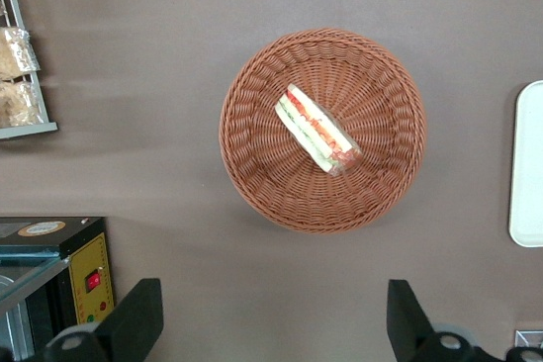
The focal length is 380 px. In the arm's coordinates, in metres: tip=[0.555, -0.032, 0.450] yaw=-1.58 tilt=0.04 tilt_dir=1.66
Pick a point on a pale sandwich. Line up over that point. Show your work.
Pale sandwich: pixel (317, 130)
Where the gripper would land: (308, 147)
Gap right in the image ≈ 0.016 m
Gap up in the image ≈ 0.036 m
Image right, in the arm's axes = (cos(yaw), sin(yaw)) = (cos(-1.58), sin(-1.58)) = (-0.009, -1.000)
Image up, in the arm's axes = (-sin(yaw), cos(yaw)) = (1.000, -0.009)
Move = gap right × image right + gap up × image up = 0.016 × (-0.009, -1.000) + 0.036 × (1.000, -0.009) = (0.036, -0.016) m
Goal = tip + move = (0.555, -0.032) + (0.036, -0.016) = (0.591, -0.048) m
Distance to move = √(0.036² + (-0.016)²) = 0.039 m
Already lined up (within 0.02 m)? 0.039 ≥ 0.02, so no
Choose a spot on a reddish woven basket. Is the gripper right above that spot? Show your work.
Reddish woven basket: pixel (255, 167)
Where the gripper would land: (308, 147)
Gap right in the image ≈ -0.081 m
Gap up in the image ≈ -0.029 m
Image right, in the arm's axes = (cos(yaw), sin(yaw)) = (cos(-1.58), sin(-1.58)) = (-0.009, -1.000)
Image up, in the arm's axes = (-sin(yaw), cos(yaw)) = (1.000, -0.009)
Move = gap right × image right + gap up × image up = -0.081 × (-0.009, -1.000) + (-0.029) × (1.000, -0.009) = (-0.028, 0.081) m
Goal = tip + move = (0.555, -0.032) + (-0.028, 0.081) = (0.527, 0.049) m
Distance to move = √((-0.028)² + 0.081²) = 0.086 m
Lined up (within 0.02 m)? 0.086 ≥ 0.02, so no
